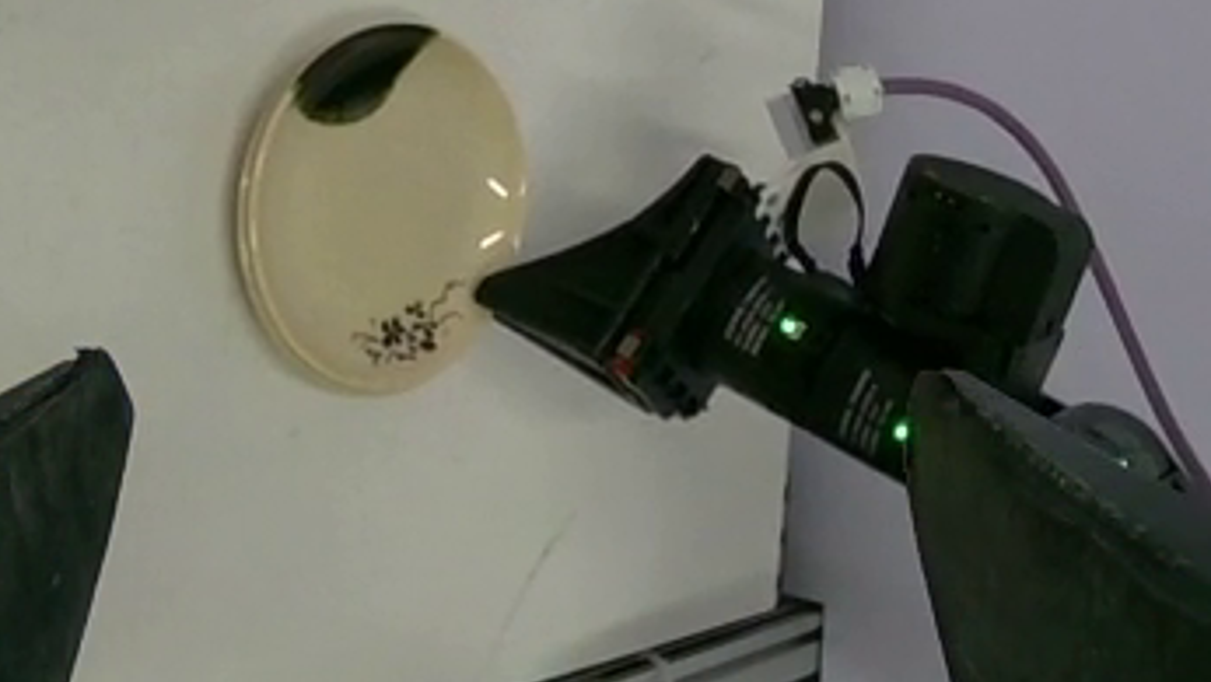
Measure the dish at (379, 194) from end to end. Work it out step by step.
Real size ≈ 15.4 cm
Opposite edges: (383, 26), (383, 393)
Apparent size = 393 - 26 = 367 px
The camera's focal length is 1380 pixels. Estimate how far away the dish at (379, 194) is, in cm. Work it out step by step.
Distance = focal length · real size / apparent size = 1380 · 15.4 / 367 = 57.9 cm
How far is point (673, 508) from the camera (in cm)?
77.7
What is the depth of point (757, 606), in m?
0.86
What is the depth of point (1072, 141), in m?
0.81
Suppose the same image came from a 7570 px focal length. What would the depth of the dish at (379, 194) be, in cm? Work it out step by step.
Distance = focal length · real size / apparent size = 7570 · 15.4 / 367 = 317.7 cm
